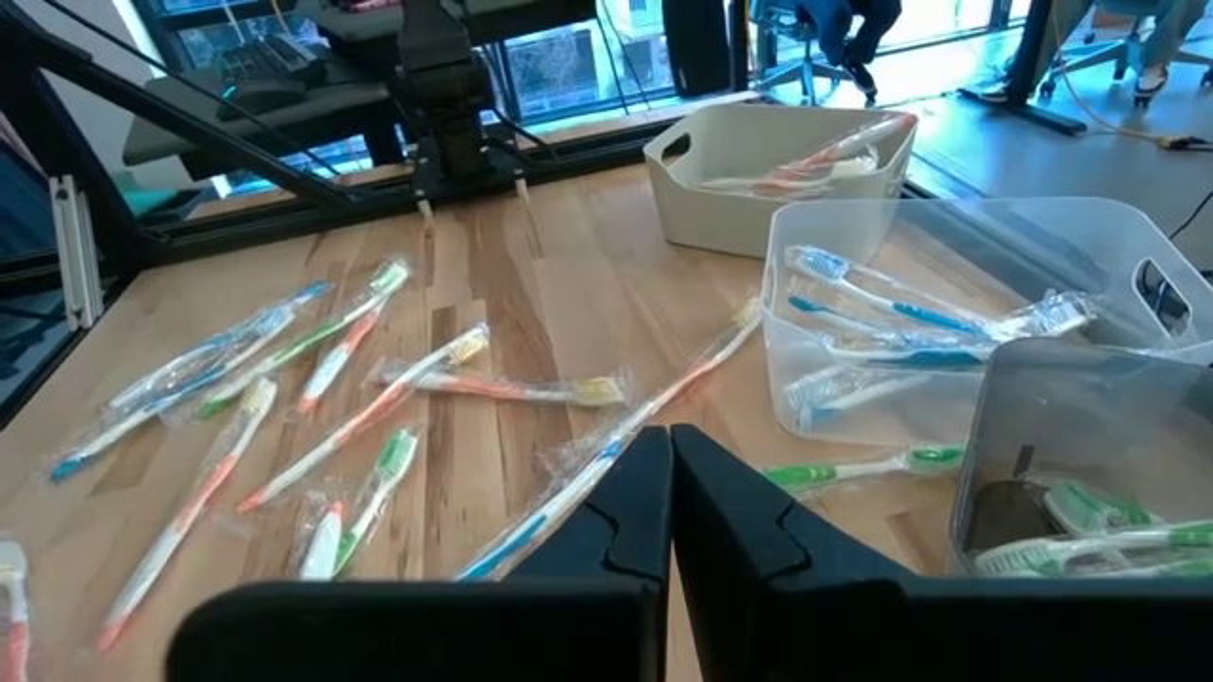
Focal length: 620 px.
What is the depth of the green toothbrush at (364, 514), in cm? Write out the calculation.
Actual size ≈ 8.1 cm
Endpoints: (336, 564), (410, 434)
Size in pixels = √((410 − 336)² + (564 − 434)²) = 150 px
Distance = focal length × actual size / size in pixels = 620 × 8.1 / 150 = 33.5 cm
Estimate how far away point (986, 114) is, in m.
2.962
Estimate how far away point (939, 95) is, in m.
3.260
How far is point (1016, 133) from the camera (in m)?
2.721
